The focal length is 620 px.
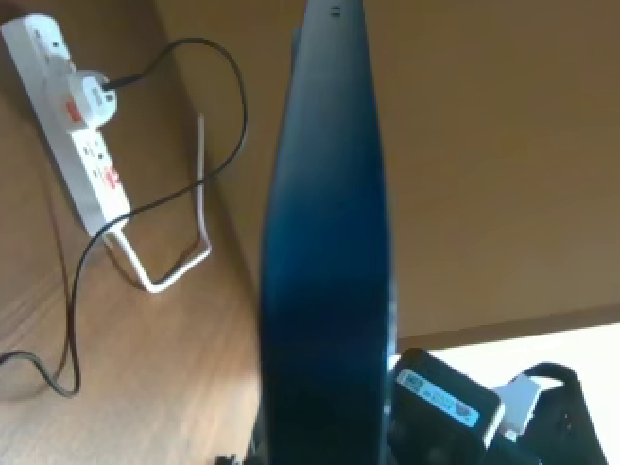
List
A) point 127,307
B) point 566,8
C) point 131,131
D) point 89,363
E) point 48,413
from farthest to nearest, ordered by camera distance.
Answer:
point 566,8
point 131,131
point 127,307
point 89,363
point 48,413

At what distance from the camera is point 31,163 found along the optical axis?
547mm

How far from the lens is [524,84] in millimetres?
849

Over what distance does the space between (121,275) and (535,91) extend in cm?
60.1

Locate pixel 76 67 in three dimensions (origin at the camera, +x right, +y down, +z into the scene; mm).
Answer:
(-244, -173, 660)

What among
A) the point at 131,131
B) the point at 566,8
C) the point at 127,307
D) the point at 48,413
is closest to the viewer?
the point at 48,413

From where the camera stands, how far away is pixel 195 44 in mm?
923

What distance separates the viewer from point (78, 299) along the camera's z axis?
567 mm

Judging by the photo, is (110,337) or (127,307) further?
(127,307)

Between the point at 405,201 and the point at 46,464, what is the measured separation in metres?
0.619

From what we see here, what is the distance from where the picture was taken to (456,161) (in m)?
0.899

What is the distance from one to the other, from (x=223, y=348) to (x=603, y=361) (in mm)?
2673

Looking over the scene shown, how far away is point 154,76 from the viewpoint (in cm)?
84.6

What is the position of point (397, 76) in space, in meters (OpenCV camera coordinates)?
(0.126, -0.221, 0.874)

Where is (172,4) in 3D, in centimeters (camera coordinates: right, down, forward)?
(-19.6, -32.8, 90.3)

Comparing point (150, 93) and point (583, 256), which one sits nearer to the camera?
point (150, 93)

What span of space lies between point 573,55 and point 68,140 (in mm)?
654

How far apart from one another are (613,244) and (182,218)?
0.635 meters

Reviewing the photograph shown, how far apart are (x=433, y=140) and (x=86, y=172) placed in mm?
505

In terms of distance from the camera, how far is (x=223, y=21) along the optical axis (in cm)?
89.8

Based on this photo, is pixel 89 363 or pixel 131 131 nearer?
pixel 89 363

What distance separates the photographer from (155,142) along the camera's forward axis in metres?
0.804

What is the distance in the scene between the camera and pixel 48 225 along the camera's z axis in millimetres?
549
